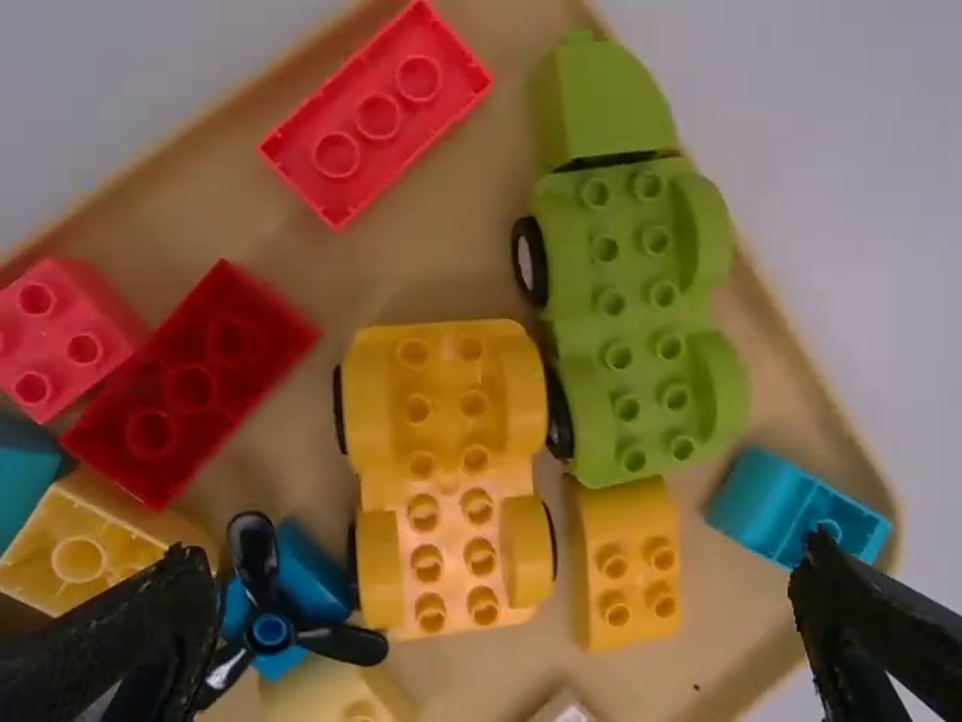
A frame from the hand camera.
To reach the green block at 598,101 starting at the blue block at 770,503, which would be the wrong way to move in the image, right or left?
Right
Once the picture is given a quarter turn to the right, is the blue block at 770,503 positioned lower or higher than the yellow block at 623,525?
Lower
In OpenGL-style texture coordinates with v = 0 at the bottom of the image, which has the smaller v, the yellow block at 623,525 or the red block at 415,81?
The yellow block
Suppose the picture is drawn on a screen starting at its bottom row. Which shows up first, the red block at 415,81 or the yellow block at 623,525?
The yellow block
